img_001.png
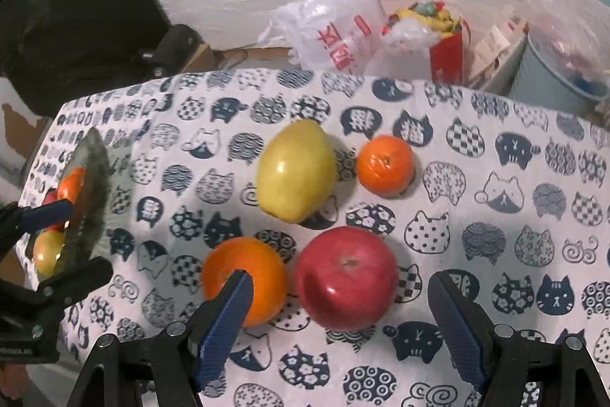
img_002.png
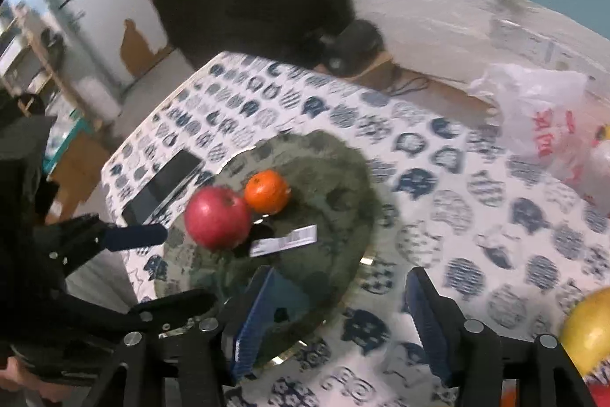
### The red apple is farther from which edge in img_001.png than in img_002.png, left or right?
Left

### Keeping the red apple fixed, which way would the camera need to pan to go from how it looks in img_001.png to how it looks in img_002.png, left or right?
Right

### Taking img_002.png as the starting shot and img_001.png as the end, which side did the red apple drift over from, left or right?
Left

